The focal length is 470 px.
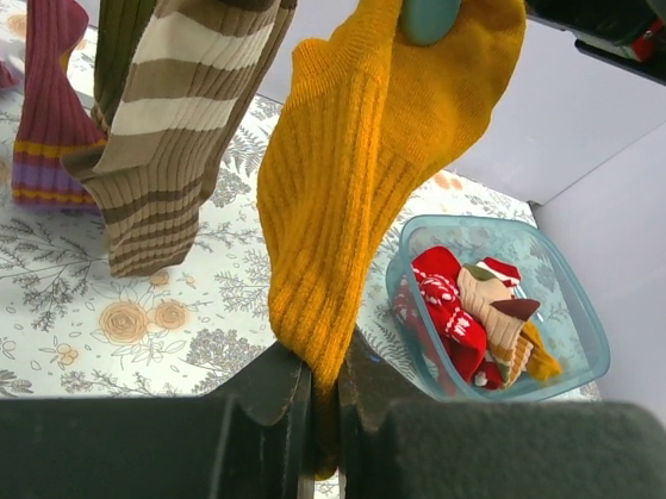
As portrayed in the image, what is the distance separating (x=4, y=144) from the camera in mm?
427

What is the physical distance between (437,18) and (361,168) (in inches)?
1.67

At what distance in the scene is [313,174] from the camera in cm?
10.3

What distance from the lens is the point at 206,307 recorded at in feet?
1.484

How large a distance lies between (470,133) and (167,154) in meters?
0.223

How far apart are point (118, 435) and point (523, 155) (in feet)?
2.990

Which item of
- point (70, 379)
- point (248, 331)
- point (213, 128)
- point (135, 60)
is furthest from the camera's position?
point (248, 331)

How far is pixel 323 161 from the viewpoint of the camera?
3.98 inches

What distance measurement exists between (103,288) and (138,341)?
0.057 m

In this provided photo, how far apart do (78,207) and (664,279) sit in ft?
2.732

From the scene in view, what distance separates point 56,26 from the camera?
29.4 cm

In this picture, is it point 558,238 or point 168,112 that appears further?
point 558,238

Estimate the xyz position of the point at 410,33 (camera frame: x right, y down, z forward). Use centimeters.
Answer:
(1.8, -5.0, 10.9)

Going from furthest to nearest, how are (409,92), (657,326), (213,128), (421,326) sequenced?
(657,326) > (421,326) > (213,128) > (409,92)

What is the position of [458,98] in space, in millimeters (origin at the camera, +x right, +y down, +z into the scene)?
(32, -38, 119)

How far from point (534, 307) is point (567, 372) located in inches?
6.96

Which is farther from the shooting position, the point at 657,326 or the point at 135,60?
the point at 657,326

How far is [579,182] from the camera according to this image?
0.915m

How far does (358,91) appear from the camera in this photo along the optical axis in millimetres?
99

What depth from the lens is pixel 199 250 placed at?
481mm

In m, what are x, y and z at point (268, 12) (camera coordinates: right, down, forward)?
(-0.031, -0.116, 0.230)

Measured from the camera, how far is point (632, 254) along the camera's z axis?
79.6 cm

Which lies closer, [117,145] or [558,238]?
[117,145]
